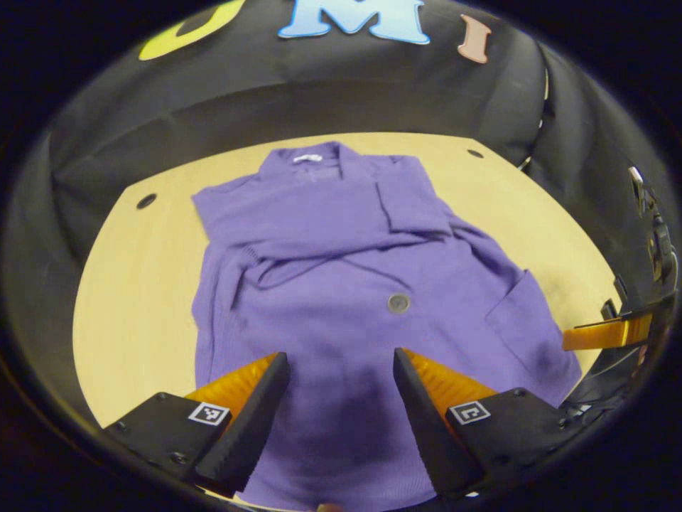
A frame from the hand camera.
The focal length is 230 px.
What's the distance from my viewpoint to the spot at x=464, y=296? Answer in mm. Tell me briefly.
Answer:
About 225mm.
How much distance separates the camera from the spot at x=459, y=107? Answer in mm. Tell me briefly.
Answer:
Approximately 488mm.
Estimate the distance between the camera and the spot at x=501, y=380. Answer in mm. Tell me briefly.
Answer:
Estimated at 157mm.
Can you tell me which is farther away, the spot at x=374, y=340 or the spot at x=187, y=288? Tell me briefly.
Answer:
the spot at x=187, y=288
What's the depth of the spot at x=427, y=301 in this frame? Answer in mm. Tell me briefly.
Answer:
Around 222mm.
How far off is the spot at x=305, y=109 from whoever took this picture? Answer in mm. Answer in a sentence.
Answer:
The camera is 479mm from the spot at x=305, y=109.
